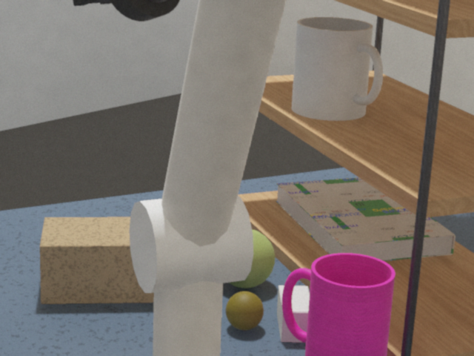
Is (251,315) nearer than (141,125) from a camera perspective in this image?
Yes

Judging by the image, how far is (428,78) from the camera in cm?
503.5

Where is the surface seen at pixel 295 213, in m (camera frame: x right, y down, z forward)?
(0.076, 0.046, 1.309)

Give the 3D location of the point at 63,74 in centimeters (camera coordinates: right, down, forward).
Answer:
(-84.2, -50.1, 490.0)

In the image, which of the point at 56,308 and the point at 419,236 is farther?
the point at 56,308

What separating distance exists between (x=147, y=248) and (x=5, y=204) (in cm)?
319.3

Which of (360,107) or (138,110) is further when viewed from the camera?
(138,110)

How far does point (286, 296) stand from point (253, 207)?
374 millimetres

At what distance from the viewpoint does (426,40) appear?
4995mm

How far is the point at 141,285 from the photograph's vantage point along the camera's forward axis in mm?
760

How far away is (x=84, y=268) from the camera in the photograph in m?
1.080

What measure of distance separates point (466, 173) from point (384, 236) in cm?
22.3

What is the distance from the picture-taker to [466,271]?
3.873ft

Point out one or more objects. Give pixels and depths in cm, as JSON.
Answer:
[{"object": "ball", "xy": [244, 311], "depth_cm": 103.1}, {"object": "book", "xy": [359, 219], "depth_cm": 125.0}]

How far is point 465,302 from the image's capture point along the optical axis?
1.101 m

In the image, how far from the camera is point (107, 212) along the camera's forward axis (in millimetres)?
1353

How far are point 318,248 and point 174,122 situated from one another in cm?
379.5

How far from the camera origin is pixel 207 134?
665 millimetres
